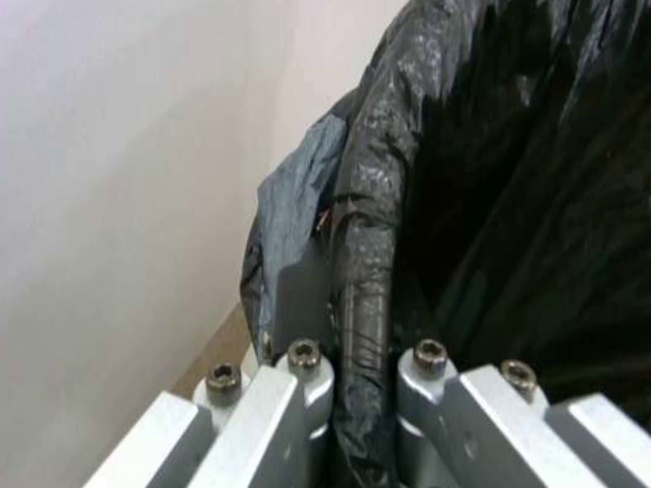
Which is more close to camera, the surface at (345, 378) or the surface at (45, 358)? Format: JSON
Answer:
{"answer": "surface at (345, 378)"}
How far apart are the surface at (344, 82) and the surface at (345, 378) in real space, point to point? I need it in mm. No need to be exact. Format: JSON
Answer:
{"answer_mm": 488}
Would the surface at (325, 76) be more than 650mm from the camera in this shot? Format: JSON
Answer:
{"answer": false}
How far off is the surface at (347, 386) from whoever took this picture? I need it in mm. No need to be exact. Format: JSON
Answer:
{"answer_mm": 99}
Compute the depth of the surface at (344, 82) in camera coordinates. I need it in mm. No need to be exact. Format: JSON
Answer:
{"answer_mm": 550}
